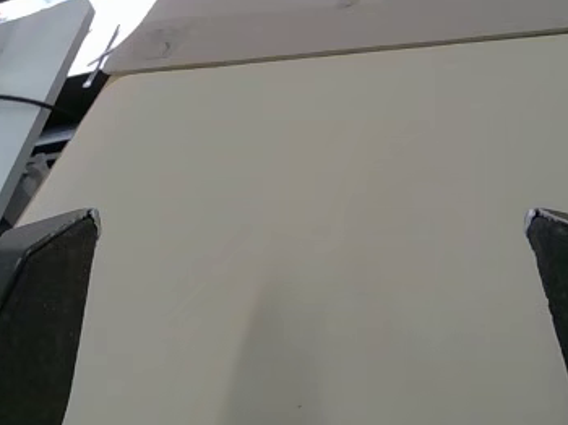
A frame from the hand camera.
real distance point x=304, y=403 to point x=323, y=59: 15.1 centimetres
farther item, point x=304, y=403 vs point x=223, y=17: point x=223, y=17
depth reading for point x=125, y=104: 28.9 centimetres
